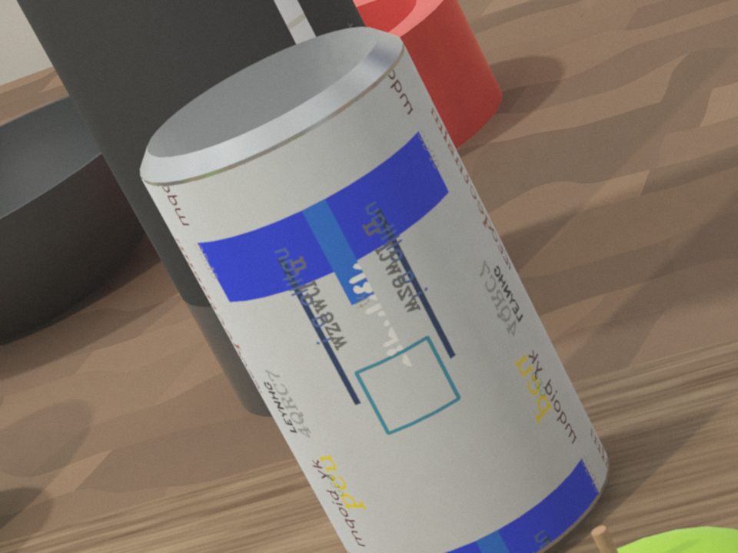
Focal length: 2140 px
If you measured from the camera, would point [490, 193] or the can at [377, 303] be closer?

can at [377, 303]

Depth ordering question: point [596, 402] in front of point [553, 203] relative to the camera? Return a boolean.

true

What distance is point [560, 137] from the camera at? (Unit: millimeters) Leave out the unit.

756

how far away is point [526, 526] from the camera in this shot
(Unit: millimeters) Leave out the unit.

484

Pick the farther one: point [492, 81] or point [351, 435].

point [492, 81]

How far would I have to move to get from the can at [377, 303] to point [560, 137] in a straight line? (Unit: millimeters) Leave out the unit.

306

Point [526, 526] from point [553, 203], distance? (Unit: millimeters) Leave out the unit.

232

